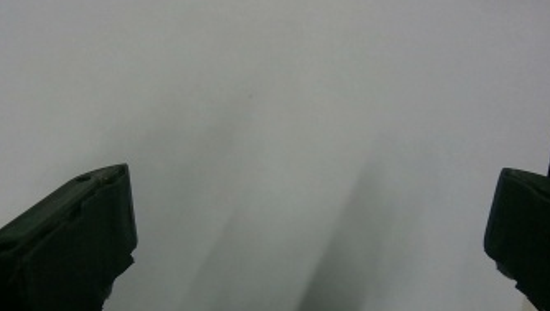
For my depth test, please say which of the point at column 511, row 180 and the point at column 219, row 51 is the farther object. The point at column 219, row 51.
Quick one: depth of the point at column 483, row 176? 7 inches.
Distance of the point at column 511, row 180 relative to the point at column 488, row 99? 5 inches.
